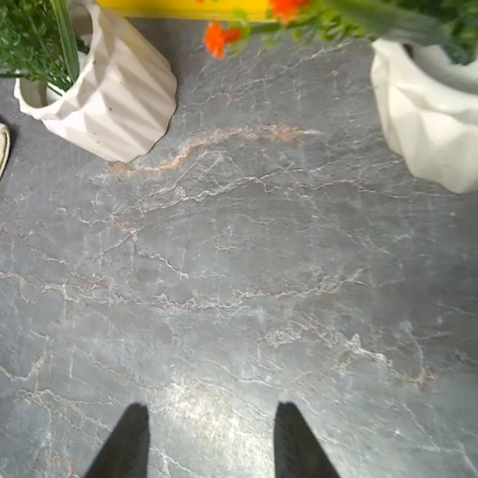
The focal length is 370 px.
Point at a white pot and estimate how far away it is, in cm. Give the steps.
Position in the image: (113, 113)
Edges: (70, 141), (137, 30)
Size in pixels = sqrt((137 - 70)**2 + (141 - 30)**2) = 130 px
True size ~ 8.3 cm
Distance = focal length * true size / size in pixels = 370 * 8.3 / 130 = 23.6 cm
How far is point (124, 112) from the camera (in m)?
0.250
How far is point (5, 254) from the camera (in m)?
0.352
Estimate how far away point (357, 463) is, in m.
0.183
